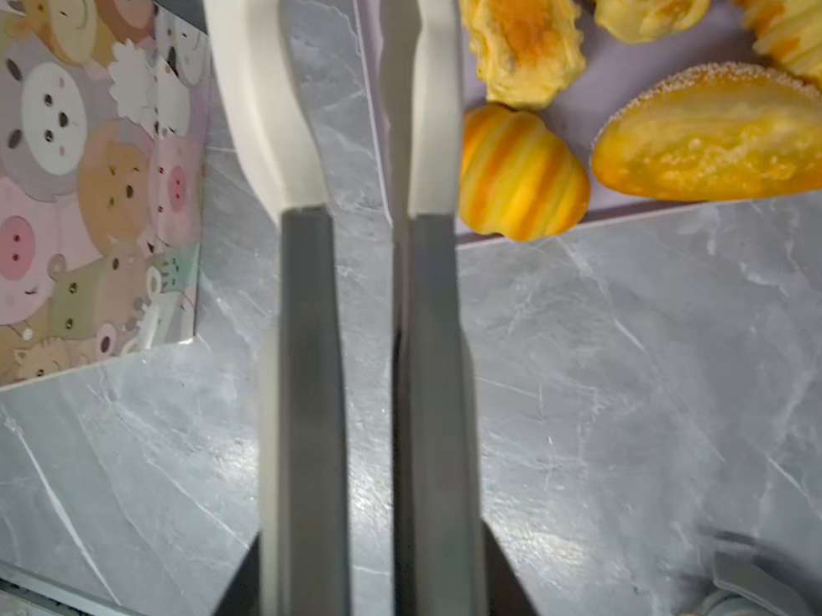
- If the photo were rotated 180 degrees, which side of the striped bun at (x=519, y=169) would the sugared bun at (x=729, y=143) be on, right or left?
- left
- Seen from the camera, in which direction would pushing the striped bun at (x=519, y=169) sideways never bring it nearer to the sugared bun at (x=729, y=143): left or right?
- left
